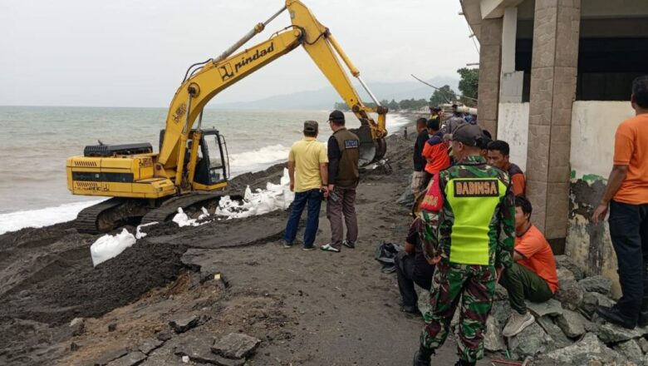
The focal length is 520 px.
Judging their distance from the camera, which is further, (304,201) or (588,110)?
(304,201)

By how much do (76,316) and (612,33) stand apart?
10.7 metres

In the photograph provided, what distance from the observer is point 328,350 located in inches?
172

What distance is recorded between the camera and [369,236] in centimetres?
805

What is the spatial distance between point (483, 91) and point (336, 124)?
3.84 meters

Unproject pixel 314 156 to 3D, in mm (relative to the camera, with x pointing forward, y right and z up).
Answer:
(6930, -128, 349)

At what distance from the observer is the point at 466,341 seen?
3576 mm

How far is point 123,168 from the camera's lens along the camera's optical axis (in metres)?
10.6

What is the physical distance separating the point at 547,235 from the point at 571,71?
1.86 m

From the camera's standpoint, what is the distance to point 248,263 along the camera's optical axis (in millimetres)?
6512

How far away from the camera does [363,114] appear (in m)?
12.4

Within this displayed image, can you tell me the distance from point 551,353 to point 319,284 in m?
2.49

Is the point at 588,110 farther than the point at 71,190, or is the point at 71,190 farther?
the point at 71,190

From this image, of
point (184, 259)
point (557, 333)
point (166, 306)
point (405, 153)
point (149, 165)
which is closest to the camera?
point (557, 333)

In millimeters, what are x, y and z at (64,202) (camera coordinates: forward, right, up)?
(15750, -7880, -593)

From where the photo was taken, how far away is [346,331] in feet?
15.6

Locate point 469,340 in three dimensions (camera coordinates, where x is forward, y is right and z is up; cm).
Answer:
(356, 100, -108)

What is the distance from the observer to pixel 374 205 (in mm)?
10531

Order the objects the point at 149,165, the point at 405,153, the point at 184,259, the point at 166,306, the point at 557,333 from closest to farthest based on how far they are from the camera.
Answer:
the point at 557,333
the point at 166,306
the point at 184,259
the point at 149,165
the point at 405,153

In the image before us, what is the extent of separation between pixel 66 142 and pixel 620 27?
3646 centimetres

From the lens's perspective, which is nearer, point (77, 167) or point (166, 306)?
point (166, 306)

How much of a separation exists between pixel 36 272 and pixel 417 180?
6198 millimetres

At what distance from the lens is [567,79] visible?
5.77m
